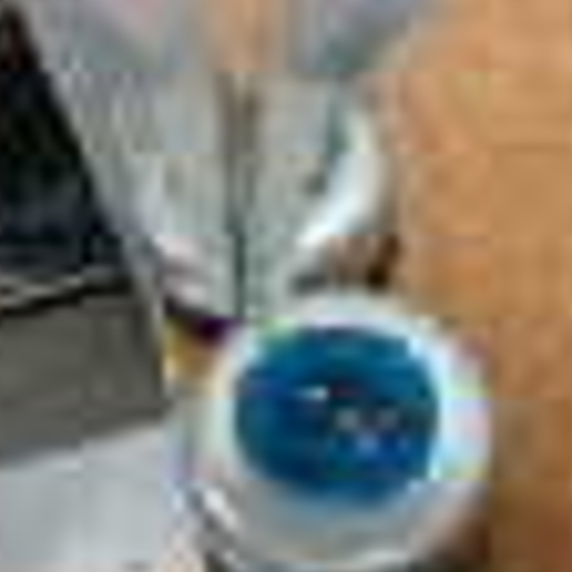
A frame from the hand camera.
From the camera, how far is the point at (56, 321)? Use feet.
Somewhere near 6ft.
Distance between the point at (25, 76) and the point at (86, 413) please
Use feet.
About 2ft, straight-line.
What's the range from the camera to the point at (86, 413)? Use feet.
I'd say 6ft.
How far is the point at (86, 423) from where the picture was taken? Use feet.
Estimated at 6ft.
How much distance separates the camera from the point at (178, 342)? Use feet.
It's roughly 1ft from the lens.
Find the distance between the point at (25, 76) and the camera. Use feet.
Roughly 5ft.
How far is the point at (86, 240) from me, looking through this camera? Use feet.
That's 6ft.
